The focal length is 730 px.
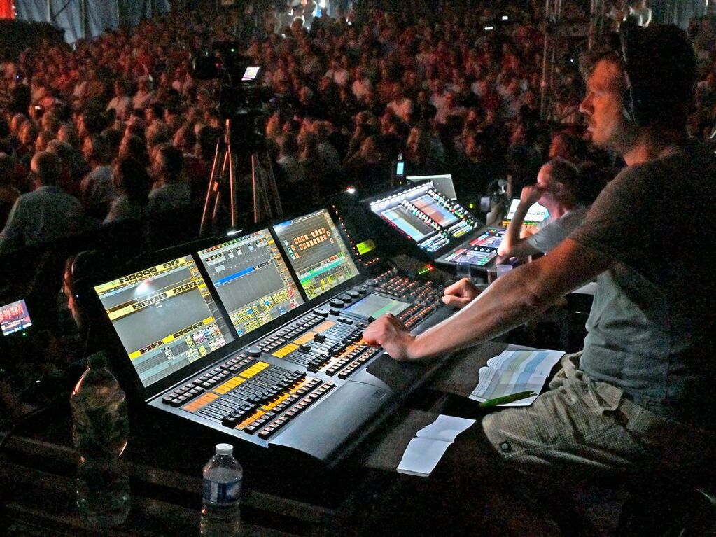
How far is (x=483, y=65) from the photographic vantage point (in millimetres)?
9102

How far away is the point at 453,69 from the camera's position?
9.20 meters

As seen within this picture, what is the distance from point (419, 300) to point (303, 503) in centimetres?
113

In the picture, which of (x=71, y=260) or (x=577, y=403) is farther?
(x=71, y=260)

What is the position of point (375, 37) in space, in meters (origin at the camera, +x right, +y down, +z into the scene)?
(0.27, -3.62, 11.43)

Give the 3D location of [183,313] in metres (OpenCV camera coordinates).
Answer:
(-0.45, 0.12, 1.89)

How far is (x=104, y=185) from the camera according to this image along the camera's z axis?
486cm

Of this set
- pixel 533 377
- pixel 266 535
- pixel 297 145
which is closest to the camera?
pixel 266 535

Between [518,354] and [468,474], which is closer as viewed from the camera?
[468,474]

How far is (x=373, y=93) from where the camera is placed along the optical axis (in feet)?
28.2

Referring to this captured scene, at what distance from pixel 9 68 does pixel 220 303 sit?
10540mm

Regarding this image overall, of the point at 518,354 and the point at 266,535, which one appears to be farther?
the point at 518,354

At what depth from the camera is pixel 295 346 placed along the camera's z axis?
2068mm

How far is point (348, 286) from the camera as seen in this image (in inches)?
101

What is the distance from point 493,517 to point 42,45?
1384 cm

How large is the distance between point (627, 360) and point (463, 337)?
13.9 inches

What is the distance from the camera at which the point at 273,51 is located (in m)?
11.6

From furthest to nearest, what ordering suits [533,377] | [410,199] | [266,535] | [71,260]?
[410,199] → [71,260] → [533,377] → [266,535]

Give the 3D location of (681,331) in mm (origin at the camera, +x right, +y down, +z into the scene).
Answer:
(653, 127, 1476)

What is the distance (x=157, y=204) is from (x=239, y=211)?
0.93 m

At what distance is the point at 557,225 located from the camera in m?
3.11

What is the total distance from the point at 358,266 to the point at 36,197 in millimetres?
2209

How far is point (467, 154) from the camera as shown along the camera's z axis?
5.15 metres
